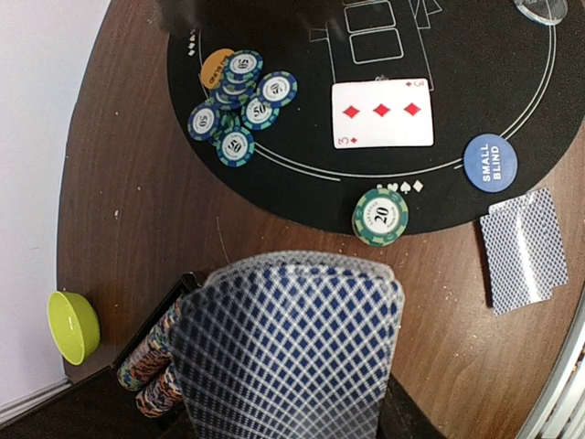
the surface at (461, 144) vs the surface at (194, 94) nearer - the surface at (461, 144)
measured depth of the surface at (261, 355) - 6.9 cm
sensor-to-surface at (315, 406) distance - 7.1 cm
